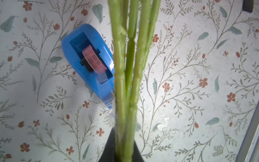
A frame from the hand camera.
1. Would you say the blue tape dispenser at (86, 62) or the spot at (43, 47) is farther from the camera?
The spot at (43, 47).
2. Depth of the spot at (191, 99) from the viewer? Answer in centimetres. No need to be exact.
17 centimetres.
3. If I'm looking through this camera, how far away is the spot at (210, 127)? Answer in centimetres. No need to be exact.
17 centimetres.
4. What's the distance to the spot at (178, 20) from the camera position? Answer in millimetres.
164 millimetres.
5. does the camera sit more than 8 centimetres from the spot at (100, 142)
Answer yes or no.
Yes.
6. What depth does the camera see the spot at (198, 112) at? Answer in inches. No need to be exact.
7 inches.
